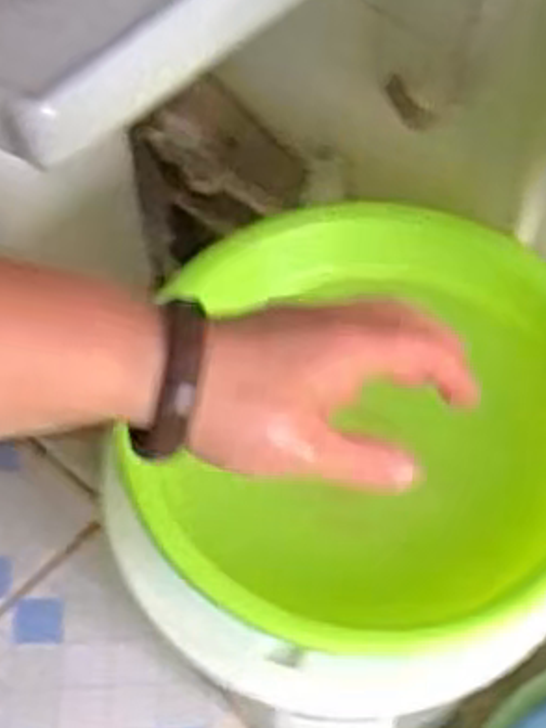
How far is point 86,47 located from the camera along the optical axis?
71.6 cm

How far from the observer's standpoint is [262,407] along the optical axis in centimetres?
42.0

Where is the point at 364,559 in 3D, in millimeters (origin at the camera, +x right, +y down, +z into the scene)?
(69, 147, 878)

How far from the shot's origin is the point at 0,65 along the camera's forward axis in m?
0.704

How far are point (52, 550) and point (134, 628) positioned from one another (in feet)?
0.431

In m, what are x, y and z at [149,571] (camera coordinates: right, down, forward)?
(-0.090, 0.152, 0.865)

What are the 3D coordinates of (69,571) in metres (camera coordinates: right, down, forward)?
(-0.223, 0.229, 1.314)

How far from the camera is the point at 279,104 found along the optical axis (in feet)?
3.626

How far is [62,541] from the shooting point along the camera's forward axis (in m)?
1.328

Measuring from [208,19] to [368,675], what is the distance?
17.84 inches

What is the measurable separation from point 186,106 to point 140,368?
0.782 m

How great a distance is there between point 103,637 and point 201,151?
1.686 ft

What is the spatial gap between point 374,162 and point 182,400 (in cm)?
73.7

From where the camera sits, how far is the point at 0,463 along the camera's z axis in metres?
1.386

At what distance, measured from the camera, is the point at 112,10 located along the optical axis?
2.399ft

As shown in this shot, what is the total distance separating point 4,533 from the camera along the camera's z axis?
1350 millimetres

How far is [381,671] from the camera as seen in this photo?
849mm

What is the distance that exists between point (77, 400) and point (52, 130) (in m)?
0.337
